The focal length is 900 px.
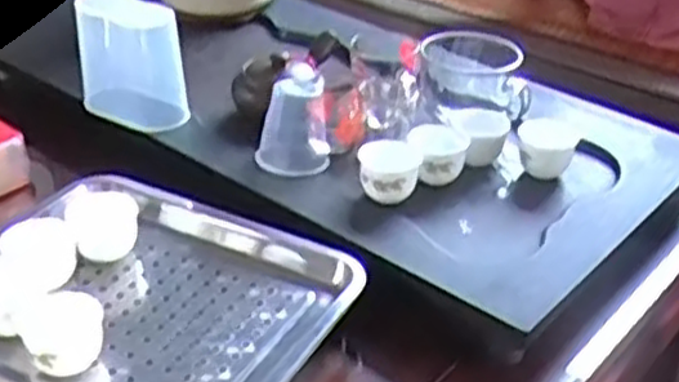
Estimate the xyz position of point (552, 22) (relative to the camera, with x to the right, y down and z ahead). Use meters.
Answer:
(0.425, -0.336, 1.784)

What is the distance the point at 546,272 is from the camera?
0.72 m

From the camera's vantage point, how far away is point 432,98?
0.97 meters

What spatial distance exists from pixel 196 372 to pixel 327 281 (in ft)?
0.45

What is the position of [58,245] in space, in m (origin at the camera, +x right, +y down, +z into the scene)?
(-0.227, 0.044, 0.745)

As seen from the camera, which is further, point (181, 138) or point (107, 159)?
point (107, 159)

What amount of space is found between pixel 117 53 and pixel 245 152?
158 mm

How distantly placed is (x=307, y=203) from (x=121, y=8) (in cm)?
27.4

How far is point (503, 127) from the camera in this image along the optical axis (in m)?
0.87

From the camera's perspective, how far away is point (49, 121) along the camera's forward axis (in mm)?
1110

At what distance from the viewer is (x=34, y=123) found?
3.690 feet

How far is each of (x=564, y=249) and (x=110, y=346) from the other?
0.37 m

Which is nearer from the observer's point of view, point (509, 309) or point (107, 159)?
point (509, 309)

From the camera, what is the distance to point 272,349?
2.204ft

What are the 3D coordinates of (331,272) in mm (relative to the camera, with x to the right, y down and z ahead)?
(-6, 67, 741)

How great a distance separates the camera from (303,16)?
48.57 inches

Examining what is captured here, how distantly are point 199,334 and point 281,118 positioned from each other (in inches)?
9.41

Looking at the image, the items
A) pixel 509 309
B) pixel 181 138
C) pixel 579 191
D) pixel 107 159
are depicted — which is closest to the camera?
pixel 509 309

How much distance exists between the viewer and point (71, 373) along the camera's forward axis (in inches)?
25.76

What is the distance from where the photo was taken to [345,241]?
76.1cm

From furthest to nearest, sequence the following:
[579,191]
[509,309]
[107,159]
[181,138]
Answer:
[107,159] → [181,138] → [579,191] → [509,309]

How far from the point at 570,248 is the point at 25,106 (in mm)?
703

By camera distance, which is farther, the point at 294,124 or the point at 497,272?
the point at 294,124
